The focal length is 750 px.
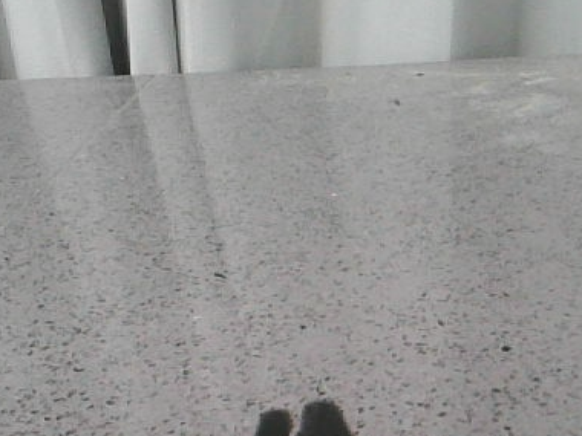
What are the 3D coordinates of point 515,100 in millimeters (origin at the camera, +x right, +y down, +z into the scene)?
(154, -81, 524)

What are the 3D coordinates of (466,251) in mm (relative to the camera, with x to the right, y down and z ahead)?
(77, 15, 331)

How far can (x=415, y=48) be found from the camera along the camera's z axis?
25.01 inches

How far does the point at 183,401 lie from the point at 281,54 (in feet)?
1.481

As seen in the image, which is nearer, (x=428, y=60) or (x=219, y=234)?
(x=219, y=234)

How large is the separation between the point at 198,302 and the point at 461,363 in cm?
11.0

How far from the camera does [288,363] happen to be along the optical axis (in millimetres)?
265

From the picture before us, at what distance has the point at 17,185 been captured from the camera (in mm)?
441

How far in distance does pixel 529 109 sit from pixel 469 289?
242mm

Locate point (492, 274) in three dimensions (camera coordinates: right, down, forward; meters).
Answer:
(0.083, 0.024, 0.312)

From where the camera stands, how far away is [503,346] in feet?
0.870

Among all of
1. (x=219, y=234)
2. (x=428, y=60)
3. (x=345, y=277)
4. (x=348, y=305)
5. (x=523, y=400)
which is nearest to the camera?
(x=523, y=400)

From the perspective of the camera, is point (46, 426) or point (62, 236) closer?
point (46, 426)

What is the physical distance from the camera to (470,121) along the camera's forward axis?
49.0 centimetres

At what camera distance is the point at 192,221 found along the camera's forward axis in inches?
14.96

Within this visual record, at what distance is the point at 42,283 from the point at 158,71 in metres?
0.362

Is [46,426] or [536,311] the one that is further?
[536,311]

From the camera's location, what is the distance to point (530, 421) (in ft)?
0.750

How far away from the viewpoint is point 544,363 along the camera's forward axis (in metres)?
0.254

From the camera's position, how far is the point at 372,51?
0.643 metres

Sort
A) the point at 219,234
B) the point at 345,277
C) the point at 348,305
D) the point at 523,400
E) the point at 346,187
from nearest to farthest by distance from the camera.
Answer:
1. the point at 523,400
2. the point at 348,305
3. the point at 345,277
4. the point at 219,234
5. the point at 346,187

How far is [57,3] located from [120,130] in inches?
7.14

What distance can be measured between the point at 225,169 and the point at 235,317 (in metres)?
0.165
